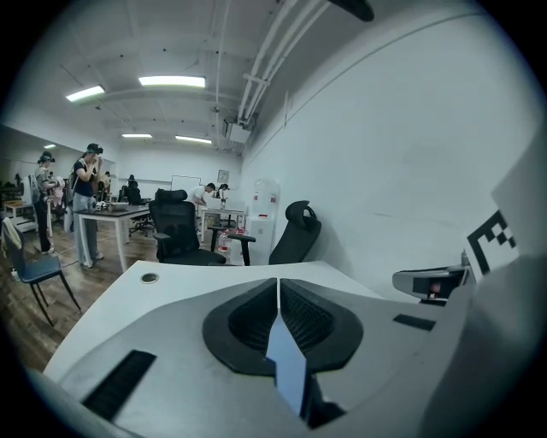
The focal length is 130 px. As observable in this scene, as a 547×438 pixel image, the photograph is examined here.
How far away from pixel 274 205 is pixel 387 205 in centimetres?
121.7

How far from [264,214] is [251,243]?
37.5cm

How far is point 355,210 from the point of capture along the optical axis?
2.023 ft

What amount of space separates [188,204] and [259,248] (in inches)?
38.70

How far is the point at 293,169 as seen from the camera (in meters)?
1.251

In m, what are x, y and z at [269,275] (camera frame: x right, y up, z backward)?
(-0.030, -0.233, -0.492)

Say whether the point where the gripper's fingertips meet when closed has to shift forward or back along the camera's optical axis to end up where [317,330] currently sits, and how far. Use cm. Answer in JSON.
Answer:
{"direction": "back", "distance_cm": 4.7}

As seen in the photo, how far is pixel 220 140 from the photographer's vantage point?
390.9cm

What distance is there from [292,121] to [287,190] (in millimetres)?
861

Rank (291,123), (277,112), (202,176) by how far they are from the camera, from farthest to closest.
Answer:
(202,176) > (277,112) > (291,123)

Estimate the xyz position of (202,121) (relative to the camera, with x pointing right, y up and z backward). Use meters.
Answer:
(-2.293, 2.938, -3.090)

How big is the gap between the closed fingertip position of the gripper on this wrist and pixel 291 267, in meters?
0.523

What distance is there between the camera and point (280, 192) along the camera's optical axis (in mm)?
1497

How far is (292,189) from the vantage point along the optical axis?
4.097 feet

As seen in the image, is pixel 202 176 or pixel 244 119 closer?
pixel 244 119

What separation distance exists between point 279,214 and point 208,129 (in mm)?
4178

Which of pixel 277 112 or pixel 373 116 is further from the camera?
pixel 277 112

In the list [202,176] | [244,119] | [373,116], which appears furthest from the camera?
[202,176]

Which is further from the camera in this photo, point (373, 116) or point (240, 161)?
point (240, 161)

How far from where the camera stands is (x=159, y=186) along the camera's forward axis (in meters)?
3.788

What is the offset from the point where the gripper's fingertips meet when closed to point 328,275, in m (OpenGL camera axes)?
(0.227, -0.212, -0.430)

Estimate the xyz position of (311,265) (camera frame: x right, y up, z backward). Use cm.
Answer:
(17.8, -24.8, -63.5)

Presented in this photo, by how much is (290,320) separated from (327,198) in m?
0.818

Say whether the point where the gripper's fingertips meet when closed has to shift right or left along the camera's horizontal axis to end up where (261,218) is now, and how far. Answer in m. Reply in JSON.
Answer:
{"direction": "left", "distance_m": 0.196}

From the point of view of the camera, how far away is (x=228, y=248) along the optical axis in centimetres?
203.5

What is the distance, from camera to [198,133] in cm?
357.8

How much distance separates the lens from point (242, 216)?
3.201 m
